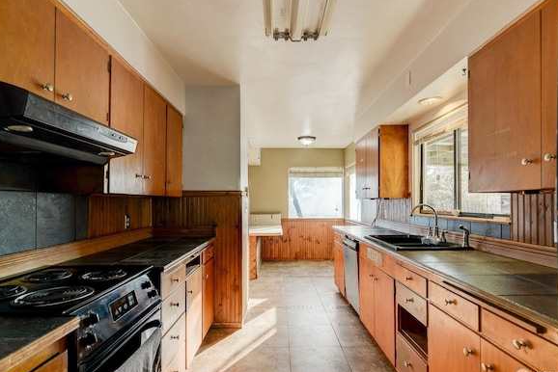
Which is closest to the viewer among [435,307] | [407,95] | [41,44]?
[41,44]

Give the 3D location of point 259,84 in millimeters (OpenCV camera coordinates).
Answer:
(-205, -1046, 2886)

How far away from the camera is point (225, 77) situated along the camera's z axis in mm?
2738

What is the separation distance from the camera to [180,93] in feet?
9.26

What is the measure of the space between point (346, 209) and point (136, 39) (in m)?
5.24

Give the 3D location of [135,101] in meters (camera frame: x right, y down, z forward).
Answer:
(-1.04, -0.61, 2.04)

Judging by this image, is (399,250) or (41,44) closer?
(41,44)

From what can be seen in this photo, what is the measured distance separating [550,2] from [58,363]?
231 cm

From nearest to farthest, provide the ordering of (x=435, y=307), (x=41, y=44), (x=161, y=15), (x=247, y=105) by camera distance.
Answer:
(x=41, y=44), (x=435, y=307), (x=161, y=15), (x=247, y=105)

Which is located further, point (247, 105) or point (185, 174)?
point (247, 105)

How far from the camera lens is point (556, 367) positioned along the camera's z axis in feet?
2.90

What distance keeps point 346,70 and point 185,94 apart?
1.64 meters

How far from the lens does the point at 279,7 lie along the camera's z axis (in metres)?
1.56

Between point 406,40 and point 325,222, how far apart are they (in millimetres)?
4635

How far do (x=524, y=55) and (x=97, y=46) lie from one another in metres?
2.18

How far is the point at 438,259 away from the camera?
1752 mm

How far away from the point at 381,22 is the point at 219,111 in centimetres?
173

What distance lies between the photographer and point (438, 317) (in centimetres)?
151

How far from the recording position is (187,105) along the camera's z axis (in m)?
2.97

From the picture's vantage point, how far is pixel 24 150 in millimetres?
1254

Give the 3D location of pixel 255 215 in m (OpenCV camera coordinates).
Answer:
(-0.52, 0.65, 6.16)

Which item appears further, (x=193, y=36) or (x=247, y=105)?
(x=247, y=105)

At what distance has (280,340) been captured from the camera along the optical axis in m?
2.63
